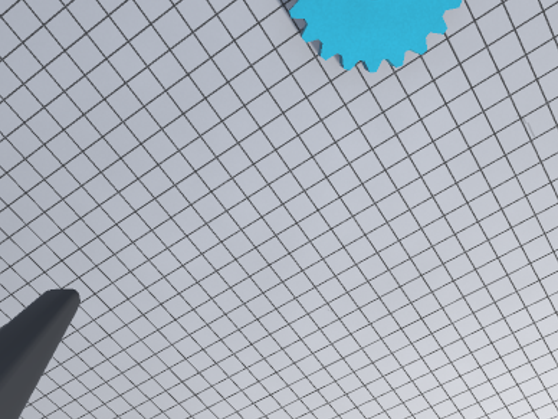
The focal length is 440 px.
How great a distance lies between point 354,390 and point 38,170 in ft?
0.541

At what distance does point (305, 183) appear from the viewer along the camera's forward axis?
0.164 meters

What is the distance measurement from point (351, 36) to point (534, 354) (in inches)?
6.39

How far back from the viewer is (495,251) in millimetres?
177

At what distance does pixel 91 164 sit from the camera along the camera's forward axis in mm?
159

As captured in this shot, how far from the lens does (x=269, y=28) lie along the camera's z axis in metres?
0.140

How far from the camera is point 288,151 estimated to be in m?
0.158

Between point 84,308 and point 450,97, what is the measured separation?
0.167 meters

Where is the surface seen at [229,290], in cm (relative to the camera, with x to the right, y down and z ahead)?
(-2.1, 3.3, 18.3)

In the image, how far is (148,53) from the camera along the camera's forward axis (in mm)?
143

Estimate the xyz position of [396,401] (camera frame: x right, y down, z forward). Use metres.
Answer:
(0.055, 0.089, 0.211)

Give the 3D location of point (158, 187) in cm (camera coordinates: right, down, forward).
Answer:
(-4.5, -0.8, 16.3)

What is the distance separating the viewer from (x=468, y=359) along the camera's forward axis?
0.201 metres

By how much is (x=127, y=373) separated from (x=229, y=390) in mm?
47

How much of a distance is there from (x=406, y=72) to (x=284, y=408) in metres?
0.159

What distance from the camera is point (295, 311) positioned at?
0.188 meters

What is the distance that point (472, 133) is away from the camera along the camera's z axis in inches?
6.16
